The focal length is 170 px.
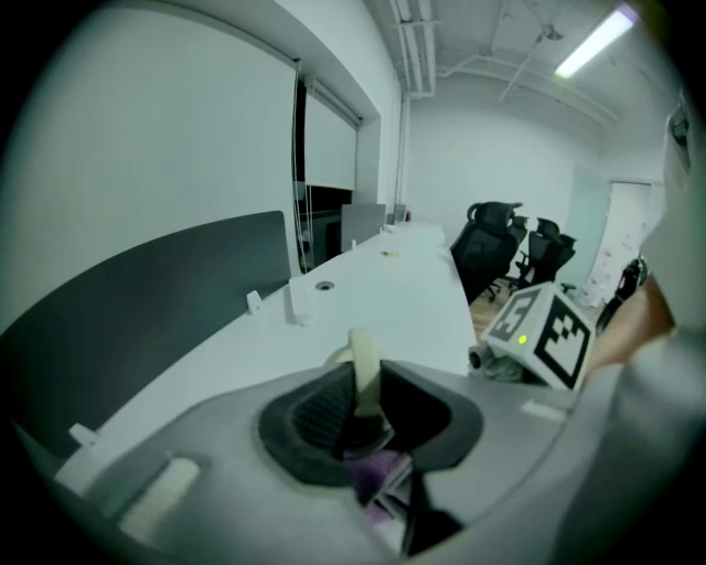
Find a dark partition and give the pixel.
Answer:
[132, 321]

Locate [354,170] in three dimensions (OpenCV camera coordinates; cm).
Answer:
(-4.6, -101.5, 135.5)

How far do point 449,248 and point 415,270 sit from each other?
651 mm

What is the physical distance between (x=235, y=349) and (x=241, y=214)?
0.46 metres

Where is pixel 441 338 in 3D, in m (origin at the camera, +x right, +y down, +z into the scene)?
(0.202, 0.140, 0.374)

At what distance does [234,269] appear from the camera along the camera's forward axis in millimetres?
349

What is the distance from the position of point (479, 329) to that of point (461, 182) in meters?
2.17

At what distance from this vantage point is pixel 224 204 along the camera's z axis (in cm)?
43.1

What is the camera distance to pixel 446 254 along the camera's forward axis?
1.03 meters

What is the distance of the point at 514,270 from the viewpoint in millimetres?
2437

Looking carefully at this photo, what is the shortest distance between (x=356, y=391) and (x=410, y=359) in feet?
0.86

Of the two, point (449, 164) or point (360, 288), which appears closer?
point (360, 288)

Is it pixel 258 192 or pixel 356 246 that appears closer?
pixel 258 192

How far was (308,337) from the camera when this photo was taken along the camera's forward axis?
1.194 ft

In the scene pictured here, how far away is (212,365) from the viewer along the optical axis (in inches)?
10.10

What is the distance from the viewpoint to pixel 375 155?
125.3 cm

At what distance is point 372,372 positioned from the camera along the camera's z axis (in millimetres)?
100

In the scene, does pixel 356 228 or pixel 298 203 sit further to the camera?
pixel 356 228
